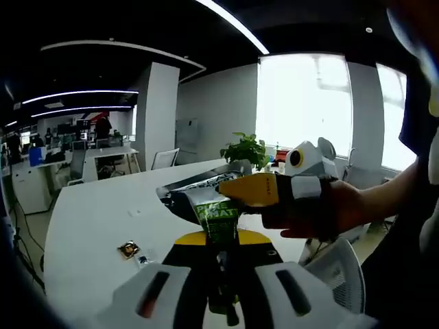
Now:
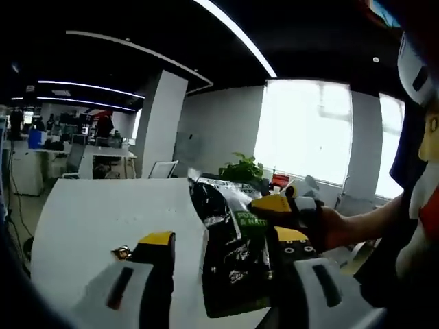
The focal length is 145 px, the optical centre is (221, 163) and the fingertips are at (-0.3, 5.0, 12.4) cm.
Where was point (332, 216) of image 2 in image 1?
[344, 191]
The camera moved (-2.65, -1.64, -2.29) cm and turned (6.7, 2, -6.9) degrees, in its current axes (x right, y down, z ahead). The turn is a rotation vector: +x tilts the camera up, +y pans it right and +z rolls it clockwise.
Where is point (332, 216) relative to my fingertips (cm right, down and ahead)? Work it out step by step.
Same point in image 1: (344, 191)
Lens distortion: too large to triangulate
Depth by eye ≈ 17.4 cm
Right of the camera ≈ 18.2 cm
Down from the camera ≈ 8.8 cm
From the fingertips = (right, down, depth) − fingertips = (18.2, 8.8, 17.4) − (-0.3, 5.0, 12.4) = (18.5, 3.8, 5.0) cm
Between the fingers? no
